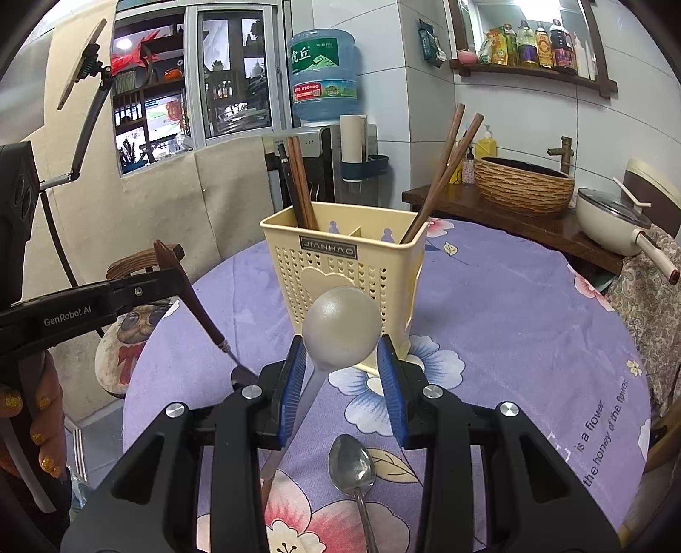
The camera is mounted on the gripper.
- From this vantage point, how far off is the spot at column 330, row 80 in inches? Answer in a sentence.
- The photo places the spot at column 330, row 80 at a depth of 28.9 in.
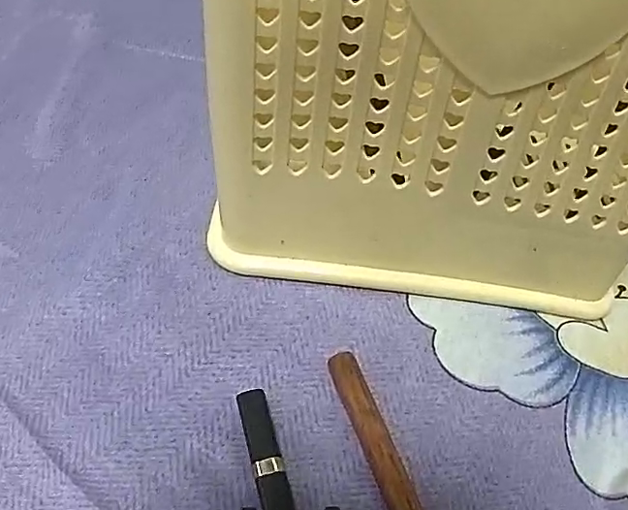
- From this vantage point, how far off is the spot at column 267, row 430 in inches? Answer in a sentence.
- The photo places the spot at column 267, row 430 at a depth of 5.3 in.
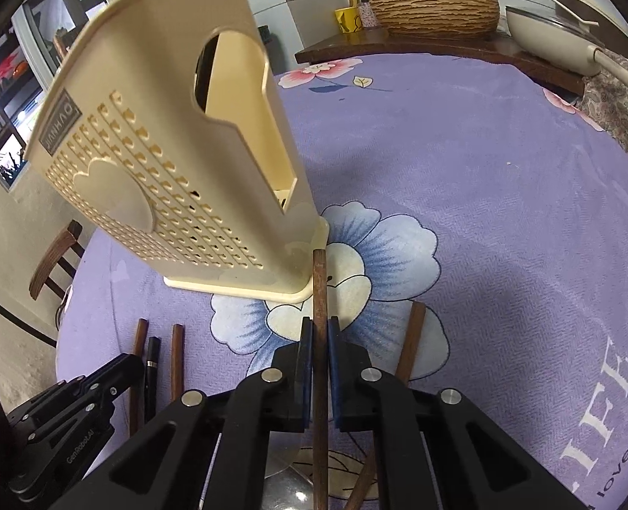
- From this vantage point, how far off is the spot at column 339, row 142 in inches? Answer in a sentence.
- The photo places the spot at column 339, row 142 at a depth of 8.8 in.
